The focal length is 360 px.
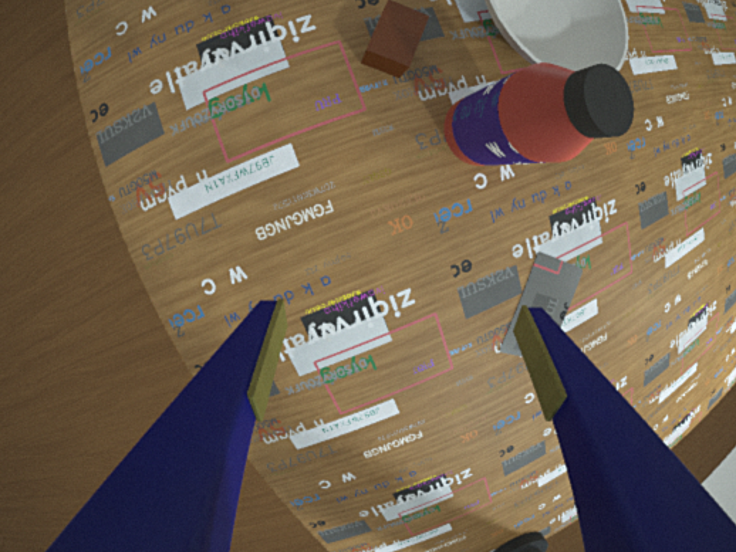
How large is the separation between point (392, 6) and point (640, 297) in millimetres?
338

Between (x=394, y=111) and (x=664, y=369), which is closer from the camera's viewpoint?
(x=394, y=111)

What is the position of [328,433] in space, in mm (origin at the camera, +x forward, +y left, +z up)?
(270, 32, -126)

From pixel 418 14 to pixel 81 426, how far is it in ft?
6.136

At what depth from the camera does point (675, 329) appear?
31.7 cm

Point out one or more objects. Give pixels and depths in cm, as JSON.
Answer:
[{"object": "bowl", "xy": [553, 0], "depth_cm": 20.3}, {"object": "block", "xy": [395, 39], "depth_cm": 18.0}, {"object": "card", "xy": [547, 293], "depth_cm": 26.8}, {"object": "bottle", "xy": [539, 115], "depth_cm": 13.1}]

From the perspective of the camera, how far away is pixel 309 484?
283 mm

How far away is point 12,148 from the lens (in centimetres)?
85.9

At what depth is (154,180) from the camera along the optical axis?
0.204 m

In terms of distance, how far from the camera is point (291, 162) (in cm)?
21.6

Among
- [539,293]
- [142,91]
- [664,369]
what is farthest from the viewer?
[664,369]

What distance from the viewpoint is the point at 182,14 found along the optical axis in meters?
0.176

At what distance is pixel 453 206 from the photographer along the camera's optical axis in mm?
239

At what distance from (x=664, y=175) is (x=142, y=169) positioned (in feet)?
1.462

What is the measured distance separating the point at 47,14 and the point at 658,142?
6.049 ft

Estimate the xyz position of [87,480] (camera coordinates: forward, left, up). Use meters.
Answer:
(1.260, 1.441, -1.066)

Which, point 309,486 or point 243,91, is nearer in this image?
point 243,91

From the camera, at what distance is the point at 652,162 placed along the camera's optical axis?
0.842ft
